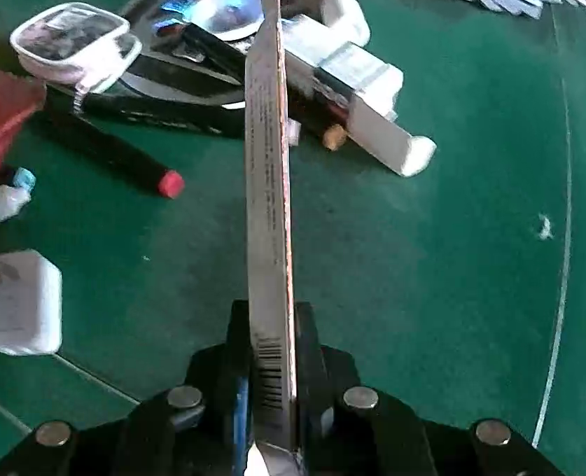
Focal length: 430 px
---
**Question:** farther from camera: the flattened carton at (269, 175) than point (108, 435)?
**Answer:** Yes.

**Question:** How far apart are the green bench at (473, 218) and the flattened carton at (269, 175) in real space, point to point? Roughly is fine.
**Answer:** 16 cm.

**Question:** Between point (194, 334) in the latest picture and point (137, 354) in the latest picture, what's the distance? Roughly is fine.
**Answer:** 3 cm.

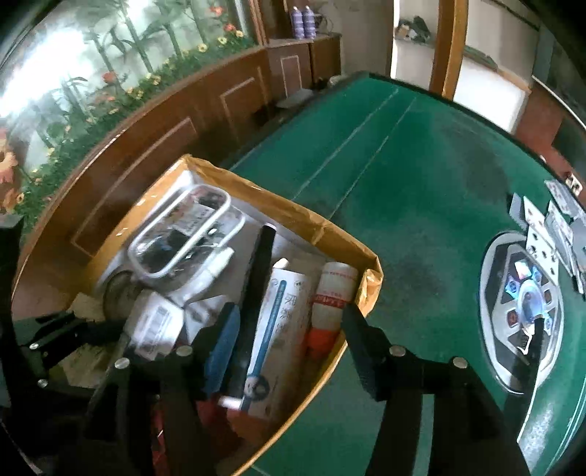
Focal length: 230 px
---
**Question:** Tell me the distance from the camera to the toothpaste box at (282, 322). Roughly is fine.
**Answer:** 15 cm.

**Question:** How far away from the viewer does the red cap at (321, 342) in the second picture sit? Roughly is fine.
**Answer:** 14 cm.

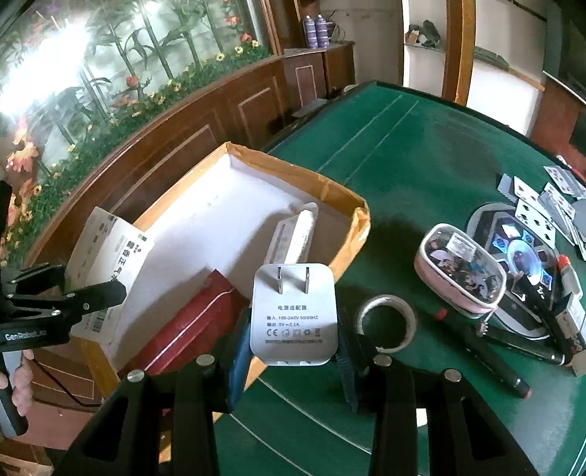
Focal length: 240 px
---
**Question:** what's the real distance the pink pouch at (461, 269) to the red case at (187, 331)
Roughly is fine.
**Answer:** 25 cm.

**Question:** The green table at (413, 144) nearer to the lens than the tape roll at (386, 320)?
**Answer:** No.

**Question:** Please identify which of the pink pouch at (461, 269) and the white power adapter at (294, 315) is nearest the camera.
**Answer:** The white power adapter.

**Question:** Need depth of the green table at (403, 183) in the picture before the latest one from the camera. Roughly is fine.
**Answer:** 23 cm.

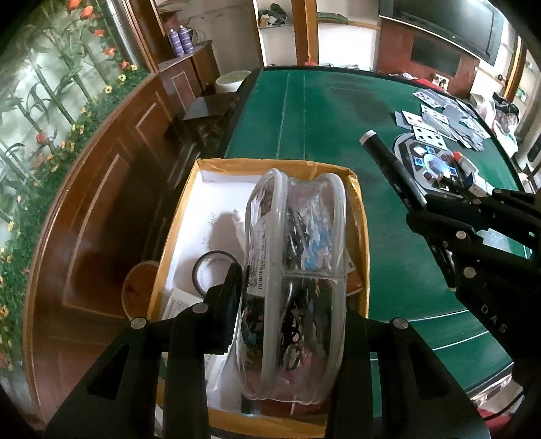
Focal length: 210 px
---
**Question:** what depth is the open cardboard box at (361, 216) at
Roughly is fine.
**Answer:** 22 cm.

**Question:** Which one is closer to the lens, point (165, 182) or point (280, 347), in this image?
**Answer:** Point (280, 347).

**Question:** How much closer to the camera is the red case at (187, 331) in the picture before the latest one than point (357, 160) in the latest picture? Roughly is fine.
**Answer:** 13 cm.

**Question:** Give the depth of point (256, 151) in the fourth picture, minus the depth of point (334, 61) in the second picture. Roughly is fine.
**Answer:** -75 cm.

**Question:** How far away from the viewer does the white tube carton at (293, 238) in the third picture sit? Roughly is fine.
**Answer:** 23 cm.

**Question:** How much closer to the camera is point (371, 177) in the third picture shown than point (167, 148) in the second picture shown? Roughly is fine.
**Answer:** 44 cm.

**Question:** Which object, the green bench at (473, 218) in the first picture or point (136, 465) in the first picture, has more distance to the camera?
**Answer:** The green bench at (473, 218) in the first picture.

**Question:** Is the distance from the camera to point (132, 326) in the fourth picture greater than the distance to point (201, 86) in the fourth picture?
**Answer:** No.

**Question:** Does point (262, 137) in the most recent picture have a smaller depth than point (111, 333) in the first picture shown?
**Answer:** No.

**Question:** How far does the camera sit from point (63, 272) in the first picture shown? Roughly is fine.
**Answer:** 21 cm.

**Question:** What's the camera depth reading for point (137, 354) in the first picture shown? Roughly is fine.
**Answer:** 19 cm.

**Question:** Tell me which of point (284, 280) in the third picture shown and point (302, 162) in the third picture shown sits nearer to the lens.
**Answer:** Point (284, 280) in the third picture shown.

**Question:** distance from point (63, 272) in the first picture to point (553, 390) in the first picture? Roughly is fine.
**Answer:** 27 cm.

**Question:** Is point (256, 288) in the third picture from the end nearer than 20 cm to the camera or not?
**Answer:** Yes.

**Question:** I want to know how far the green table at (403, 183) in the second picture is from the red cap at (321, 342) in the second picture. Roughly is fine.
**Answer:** 20 cm.

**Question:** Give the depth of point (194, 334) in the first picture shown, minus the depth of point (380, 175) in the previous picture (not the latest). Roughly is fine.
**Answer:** -11 cm.

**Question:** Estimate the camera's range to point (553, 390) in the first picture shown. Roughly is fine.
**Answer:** 18 cm.

